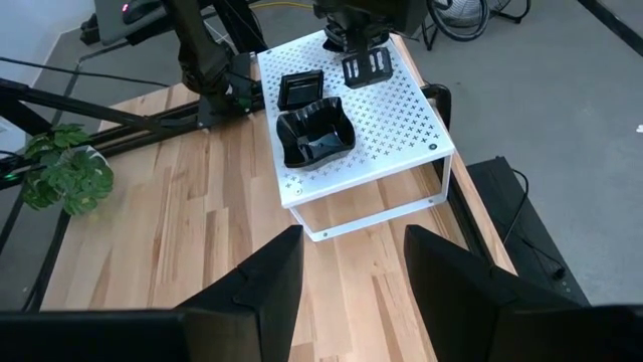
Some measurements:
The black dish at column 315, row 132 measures 3.4 inches across.
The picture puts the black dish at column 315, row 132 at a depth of 17.0 inches.
